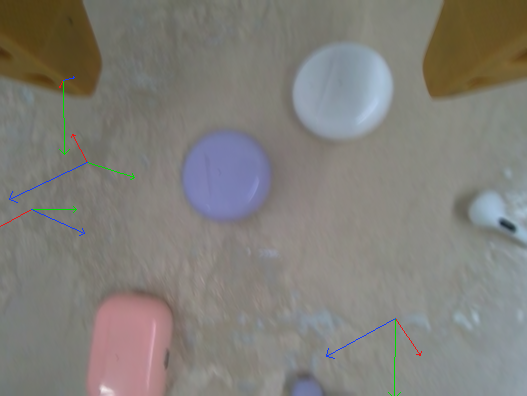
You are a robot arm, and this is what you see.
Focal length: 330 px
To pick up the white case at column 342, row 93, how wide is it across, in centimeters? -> Around 4.9 cm
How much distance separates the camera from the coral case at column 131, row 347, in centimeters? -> Around 16.9 cm
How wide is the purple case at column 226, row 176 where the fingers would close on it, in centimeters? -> Around 4.8 cm
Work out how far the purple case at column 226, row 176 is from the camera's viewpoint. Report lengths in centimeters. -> Around 16.6 cm
